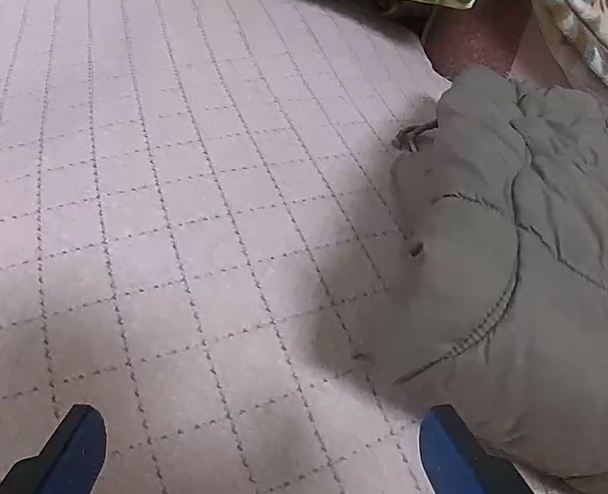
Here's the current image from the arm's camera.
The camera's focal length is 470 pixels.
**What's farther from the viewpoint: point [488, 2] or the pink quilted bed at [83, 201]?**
Point [488, 2]

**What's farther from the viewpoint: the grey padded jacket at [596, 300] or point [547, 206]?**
Point [547, 206]

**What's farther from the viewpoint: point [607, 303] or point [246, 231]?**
Point [246, 231]

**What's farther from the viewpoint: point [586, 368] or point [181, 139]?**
Point [181, 139]

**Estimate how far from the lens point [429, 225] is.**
Approx. 16.7 cm

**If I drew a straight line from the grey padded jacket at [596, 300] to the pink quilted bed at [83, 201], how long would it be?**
Approx. 24.7 cm

